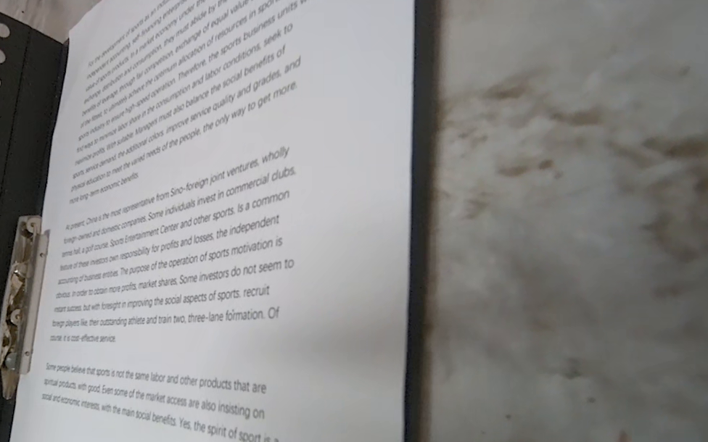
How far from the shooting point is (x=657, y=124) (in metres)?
0.101

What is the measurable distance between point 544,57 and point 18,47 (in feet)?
0.855

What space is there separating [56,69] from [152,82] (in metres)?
0.109

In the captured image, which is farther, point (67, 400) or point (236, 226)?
point (67, 400)

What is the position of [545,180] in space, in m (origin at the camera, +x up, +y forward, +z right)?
(0.006, 0.108, 0.034)

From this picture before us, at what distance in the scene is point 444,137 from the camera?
12.2 centimetres

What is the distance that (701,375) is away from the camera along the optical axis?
0.087 meters

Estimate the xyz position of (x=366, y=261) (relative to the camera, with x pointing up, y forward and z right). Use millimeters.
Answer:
(-9, 121, 2)

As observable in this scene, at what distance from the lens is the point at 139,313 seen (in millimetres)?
166

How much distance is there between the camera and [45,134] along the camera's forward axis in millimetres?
250

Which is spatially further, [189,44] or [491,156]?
[189,44]

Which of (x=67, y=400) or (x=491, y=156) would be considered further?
(x=67, y=400)

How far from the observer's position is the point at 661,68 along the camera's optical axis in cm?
10.4

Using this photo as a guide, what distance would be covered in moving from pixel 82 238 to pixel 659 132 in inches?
8.01

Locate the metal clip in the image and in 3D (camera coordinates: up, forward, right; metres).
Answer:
[22, 302], at (-0.038, 0.219, -0.172)

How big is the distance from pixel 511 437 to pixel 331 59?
3.94 inches

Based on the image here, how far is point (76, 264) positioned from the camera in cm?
20.3

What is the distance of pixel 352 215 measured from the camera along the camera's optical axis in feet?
0.416
